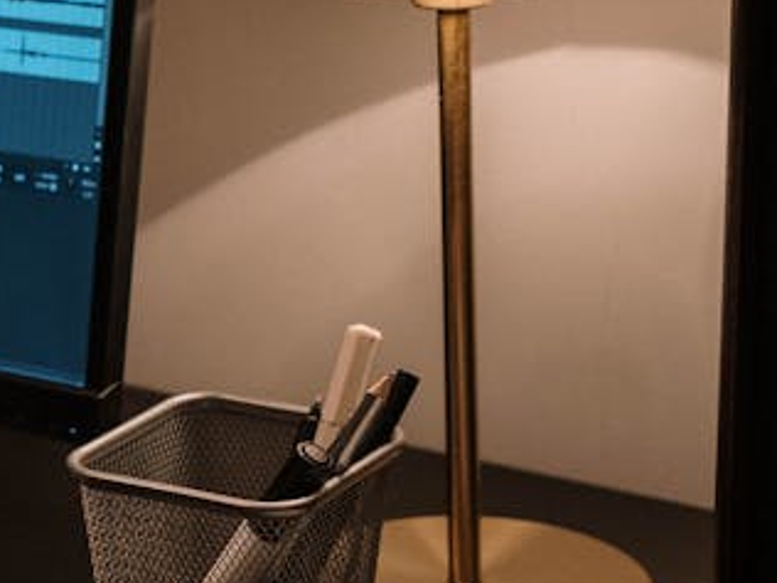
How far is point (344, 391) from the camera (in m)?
1.021
